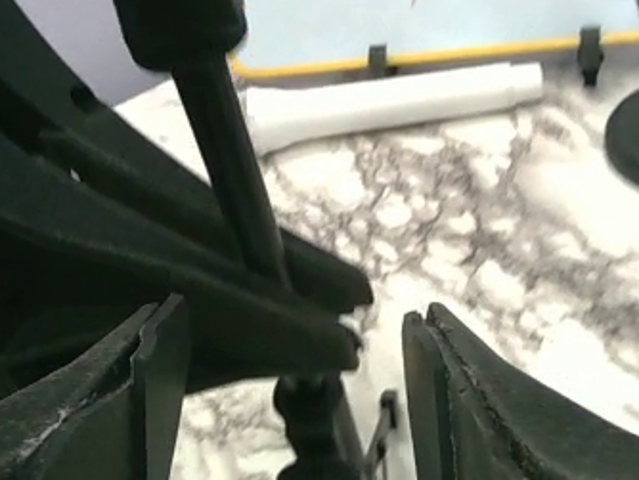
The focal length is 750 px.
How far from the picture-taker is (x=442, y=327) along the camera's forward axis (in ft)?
0.412

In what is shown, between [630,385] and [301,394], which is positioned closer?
[301,394]

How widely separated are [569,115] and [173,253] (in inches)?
16.37

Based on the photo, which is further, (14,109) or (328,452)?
(328,452)

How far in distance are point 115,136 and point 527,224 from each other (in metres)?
0.325

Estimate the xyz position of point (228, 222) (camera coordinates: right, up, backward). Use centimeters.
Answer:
(-1.9, 0.4, -15.4)

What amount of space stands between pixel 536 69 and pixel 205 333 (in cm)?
41.0

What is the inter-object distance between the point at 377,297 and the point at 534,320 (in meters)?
0.088

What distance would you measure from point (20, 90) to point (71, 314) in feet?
0.164

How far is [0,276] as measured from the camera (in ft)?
0.545

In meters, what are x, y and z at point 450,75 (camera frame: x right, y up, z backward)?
(0.092, 0.115, -0.521)

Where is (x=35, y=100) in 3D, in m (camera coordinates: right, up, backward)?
(-0.060, 0.030, -0.159)

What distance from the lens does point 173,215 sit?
16.6cm

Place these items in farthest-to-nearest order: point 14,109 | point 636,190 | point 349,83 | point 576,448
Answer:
1. point 349,83
2. point 636,190
3. point 14,109
4. point 576,448

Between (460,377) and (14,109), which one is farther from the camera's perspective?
(14,109)

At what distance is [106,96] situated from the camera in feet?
2.299

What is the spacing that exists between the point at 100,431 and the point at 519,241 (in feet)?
1.215

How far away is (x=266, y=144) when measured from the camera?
53.3cm

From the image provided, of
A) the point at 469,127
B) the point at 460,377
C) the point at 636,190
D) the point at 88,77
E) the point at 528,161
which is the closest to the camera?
the point at 460,377

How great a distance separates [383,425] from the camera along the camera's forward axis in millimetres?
364

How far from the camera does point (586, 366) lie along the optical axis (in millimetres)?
367

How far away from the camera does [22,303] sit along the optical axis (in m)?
0.171

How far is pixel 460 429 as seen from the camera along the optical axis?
0.304ft
